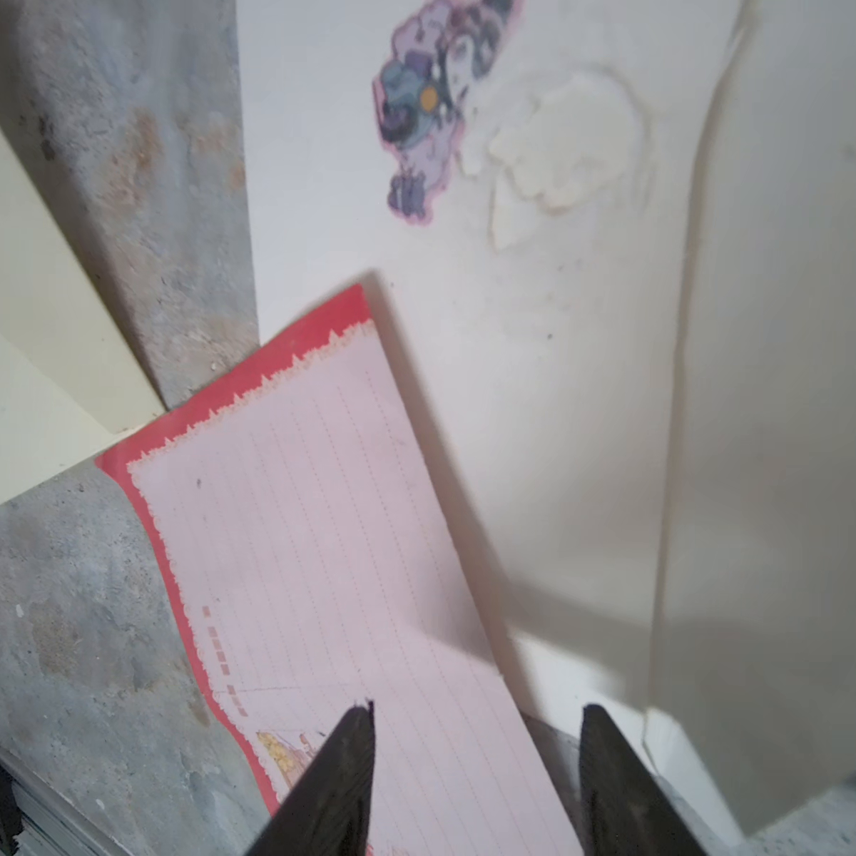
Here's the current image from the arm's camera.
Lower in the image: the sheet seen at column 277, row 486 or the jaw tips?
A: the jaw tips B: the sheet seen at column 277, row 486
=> A
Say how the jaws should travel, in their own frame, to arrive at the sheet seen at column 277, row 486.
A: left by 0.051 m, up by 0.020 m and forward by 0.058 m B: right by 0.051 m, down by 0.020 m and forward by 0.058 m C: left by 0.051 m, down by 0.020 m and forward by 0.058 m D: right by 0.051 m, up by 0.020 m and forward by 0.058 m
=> A
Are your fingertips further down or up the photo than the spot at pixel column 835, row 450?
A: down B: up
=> A
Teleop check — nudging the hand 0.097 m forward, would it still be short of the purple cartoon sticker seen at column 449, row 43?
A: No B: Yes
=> A
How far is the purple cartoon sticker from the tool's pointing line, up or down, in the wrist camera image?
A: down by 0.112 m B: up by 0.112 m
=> B
